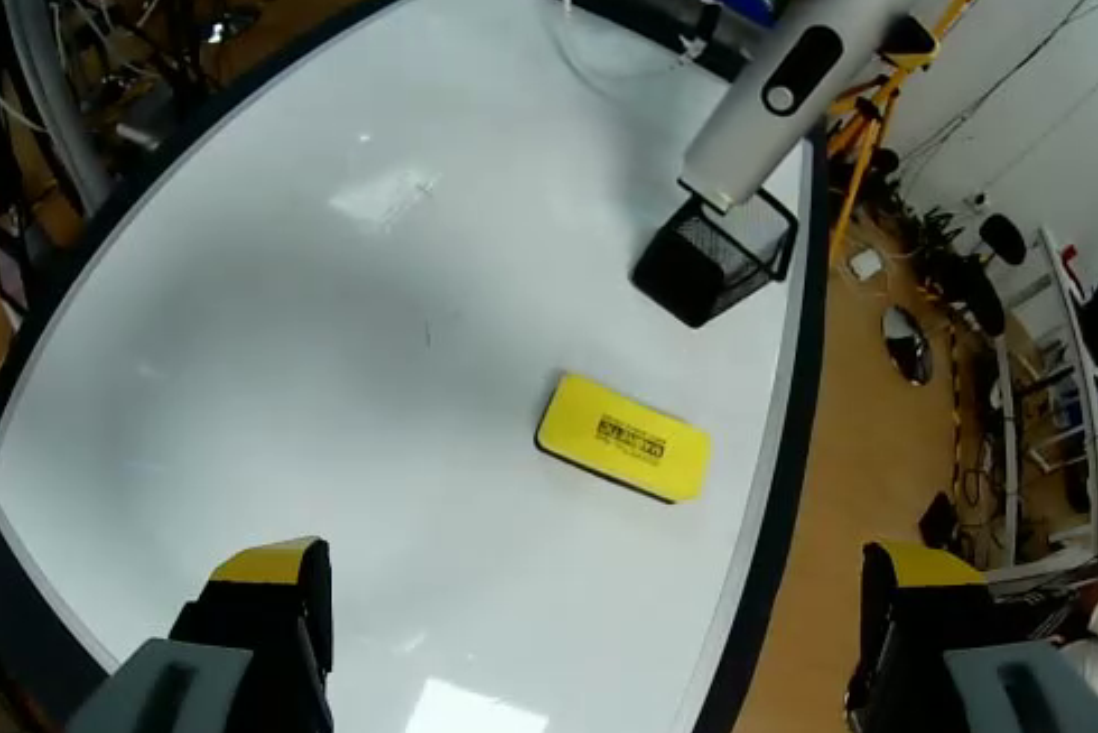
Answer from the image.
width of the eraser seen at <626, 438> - 5.2 centimetres
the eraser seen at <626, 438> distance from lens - 29.1 centimetres
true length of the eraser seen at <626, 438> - 11.1 centimetres
